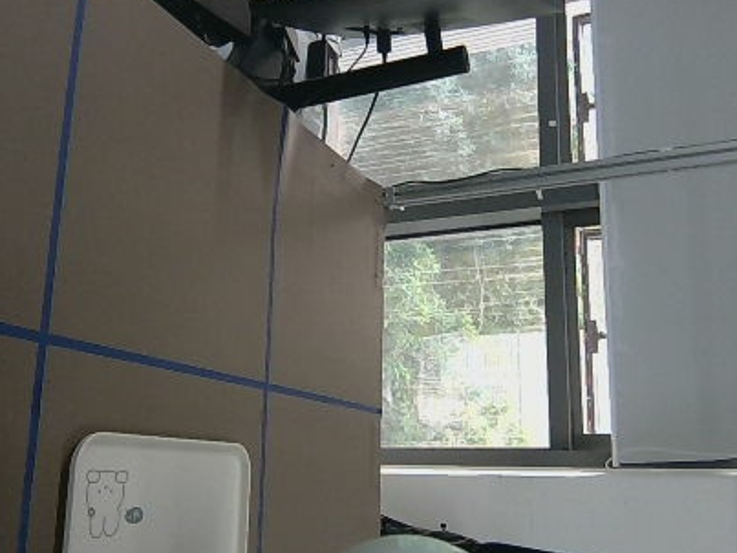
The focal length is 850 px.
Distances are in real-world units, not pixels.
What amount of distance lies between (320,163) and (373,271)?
24.6 cm

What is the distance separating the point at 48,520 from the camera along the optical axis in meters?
0.746

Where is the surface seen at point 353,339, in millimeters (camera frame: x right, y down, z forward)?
(-24, 103, 1379)

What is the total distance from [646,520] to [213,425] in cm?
150.5

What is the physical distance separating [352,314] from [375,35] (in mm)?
436

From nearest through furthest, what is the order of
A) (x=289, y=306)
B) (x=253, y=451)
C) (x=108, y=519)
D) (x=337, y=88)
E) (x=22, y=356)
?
(x=22, y=356)
(x=108, y=519)
(x=253, y=451)
(x=289, y=306)
(x=337, y=88)

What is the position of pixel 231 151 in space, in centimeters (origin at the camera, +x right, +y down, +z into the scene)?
(-17.4, -15.9, 107.7)

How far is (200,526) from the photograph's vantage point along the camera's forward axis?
0.950 meters

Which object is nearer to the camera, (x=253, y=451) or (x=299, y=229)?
(x=253, y=451)

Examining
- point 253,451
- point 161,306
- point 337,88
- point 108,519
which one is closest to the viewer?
point 108,519

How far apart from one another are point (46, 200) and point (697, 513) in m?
1.837

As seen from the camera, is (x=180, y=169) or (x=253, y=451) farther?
(x=253, y=451)

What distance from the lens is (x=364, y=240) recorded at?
145.4 centimetres

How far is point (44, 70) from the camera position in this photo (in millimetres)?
785

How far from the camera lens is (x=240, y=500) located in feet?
3.377

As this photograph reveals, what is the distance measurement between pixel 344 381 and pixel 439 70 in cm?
49.9

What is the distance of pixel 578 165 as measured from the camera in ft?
4.669

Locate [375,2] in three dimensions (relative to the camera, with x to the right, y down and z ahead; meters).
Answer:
(0.009, -0.361, 1.134)

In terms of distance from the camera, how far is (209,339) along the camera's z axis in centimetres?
99.9

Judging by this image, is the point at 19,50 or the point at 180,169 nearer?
the point at 19,50

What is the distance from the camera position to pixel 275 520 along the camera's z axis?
3.646 ft

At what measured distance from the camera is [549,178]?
1.437m

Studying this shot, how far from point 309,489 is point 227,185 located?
1.480 feet
